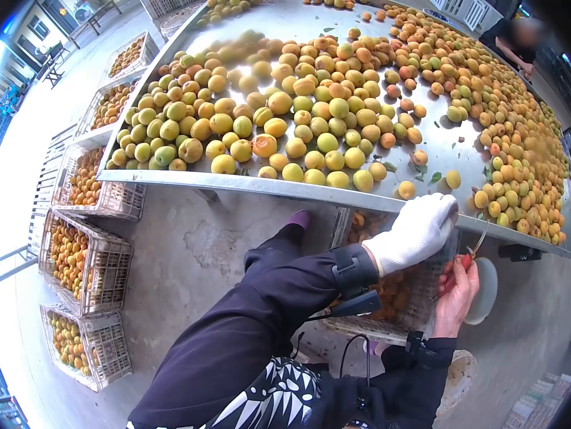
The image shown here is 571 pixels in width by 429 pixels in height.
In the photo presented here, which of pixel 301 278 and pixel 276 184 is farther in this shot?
pixel 276 184

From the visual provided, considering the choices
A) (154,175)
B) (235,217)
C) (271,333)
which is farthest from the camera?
(235,217)

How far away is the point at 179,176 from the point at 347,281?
0.335m

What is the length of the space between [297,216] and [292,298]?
53.6cm

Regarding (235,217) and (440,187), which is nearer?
(440,187)

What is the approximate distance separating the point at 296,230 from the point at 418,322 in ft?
1.571

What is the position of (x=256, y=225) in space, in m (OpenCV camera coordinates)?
(-0.107, 0.041, 0.801)

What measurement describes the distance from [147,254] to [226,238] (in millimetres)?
379

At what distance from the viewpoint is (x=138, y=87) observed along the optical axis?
0.439m

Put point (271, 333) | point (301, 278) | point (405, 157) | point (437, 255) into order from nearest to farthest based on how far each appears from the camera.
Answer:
point (271, 333) → point (301, 278) → point (405, 157) → point (437, 255)

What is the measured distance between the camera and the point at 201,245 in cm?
79.8

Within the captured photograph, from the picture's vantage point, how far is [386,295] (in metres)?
0.650

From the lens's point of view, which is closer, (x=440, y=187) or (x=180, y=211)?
(x=440, y=187)

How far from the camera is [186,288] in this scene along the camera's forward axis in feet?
2.536

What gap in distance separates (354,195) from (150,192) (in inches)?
35.30

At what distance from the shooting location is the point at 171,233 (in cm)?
81.8

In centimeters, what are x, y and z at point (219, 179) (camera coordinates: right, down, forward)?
(-11.4, -6.1, 36.7)

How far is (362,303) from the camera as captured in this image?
0.266m

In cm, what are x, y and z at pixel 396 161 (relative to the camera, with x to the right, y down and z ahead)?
(23.3, -11.3, 41.1)

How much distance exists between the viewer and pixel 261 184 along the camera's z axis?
0.358 meters

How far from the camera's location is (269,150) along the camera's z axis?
1.276ft

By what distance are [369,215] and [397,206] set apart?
39.1 cm

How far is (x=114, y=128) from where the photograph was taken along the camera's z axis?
0.419 meters
